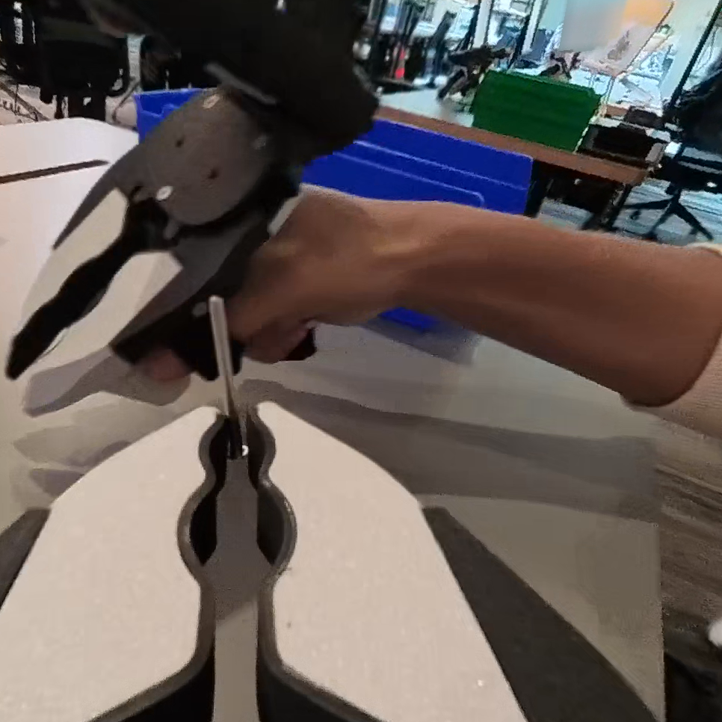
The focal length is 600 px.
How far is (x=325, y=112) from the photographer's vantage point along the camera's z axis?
9.15 inches

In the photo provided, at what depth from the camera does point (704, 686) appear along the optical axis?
0.443 meters

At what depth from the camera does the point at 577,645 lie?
0.247 ft

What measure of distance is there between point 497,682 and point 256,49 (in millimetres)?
196

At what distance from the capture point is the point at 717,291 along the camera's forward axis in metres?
0.312

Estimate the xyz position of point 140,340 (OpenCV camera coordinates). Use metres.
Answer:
(-0.084, -0.007, 0.216)

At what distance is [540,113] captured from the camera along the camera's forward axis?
5.665 feet

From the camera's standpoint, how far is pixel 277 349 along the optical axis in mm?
285

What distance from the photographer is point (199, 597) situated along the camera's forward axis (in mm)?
72

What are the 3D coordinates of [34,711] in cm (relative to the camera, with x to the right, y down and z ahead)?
(-3.5, 3.8, 5.4)

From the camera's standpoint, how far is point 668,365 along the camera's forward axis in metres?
0.316

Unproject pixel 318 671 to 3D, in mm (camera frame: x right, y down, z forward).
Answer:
(-5, 36, 65)

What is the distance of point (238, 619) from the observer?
8.06 inches
